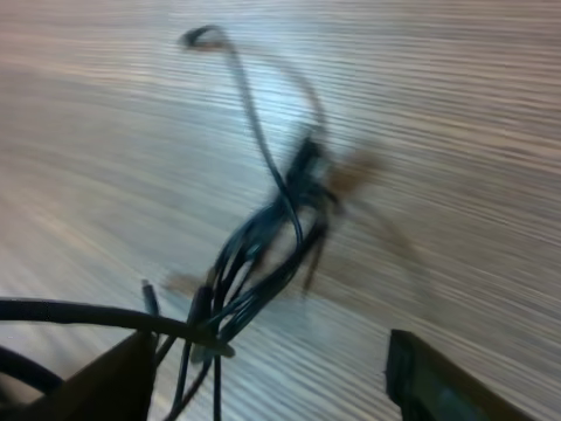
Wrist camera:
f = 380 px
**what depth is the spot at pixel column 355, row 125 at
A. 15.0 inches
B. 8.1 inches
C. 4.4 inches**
B. 8.1 inches

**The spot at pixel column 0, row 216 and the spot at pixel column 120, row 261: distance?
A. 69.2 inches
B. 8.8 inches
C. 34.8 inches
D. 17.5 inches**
B. 8.8 inches

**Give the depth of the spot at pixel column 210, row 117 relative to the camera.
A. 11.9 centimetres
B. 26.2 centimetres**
B. 26.2 centimetres

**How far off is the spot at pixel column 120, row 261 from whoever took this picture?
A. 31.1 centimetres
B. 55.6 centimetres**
A. 31.1 centimetres

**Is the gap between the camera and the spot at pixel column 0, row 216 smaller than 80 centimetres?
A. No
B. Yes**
B. Yes

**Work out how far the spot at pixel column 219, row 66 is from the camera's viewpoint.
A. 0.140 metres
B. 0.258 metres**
B. 0.258 metres

